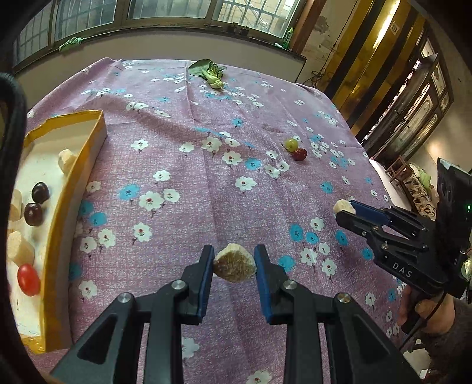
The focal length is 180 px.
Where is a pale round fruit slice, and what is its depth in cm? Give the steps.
Location: (234, 263)
Opposite edges: (221, 278), (248, 251)
Size in pixels = √((248 - 221)² + (278 - 251)²) = 38 px
Actual size ≈ 2.5 cm
Distance from the camera = focal length · actual size / size in pixels = 180 · 2.5 / 38 = 11.8 cm
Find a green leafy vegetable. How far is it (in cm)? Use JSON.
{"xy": [208, 72], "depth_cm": 39.1}
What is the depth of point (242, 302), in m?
0.151
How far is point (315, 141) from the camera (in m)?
0.355
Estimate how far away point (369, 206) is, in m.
0.172
